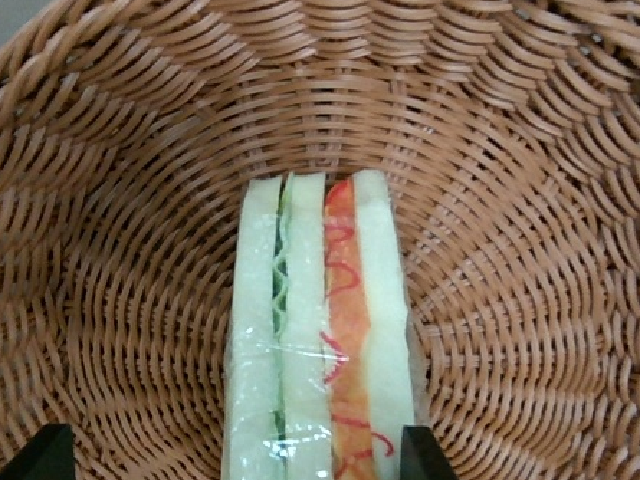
Q1. Which is nearer in depth, the sandwich at pixel x=315, y=394 or the basket at pixel x=94, y=250?
A1. The sandwich

Q2. Between point x=130, y=387 and point x=384, y=201, which is at greater depth?
A2. Point x=130, y=387

Q3. How far away does point x=315, y=88 sit from the point where this was shot? Roughly is fine.
A3. 8 inches

Q4. Point x=190, y=217: more than 20 inches from the lens or not? Answer yes or no.
A4. No

Q5. what is distance of point x=167, y=227 to the camera
Roughly is fine.
A5. 8 inches

Q6. Depth reading at point x=639, y=223? Roughly is fine.
A6. 8 inches

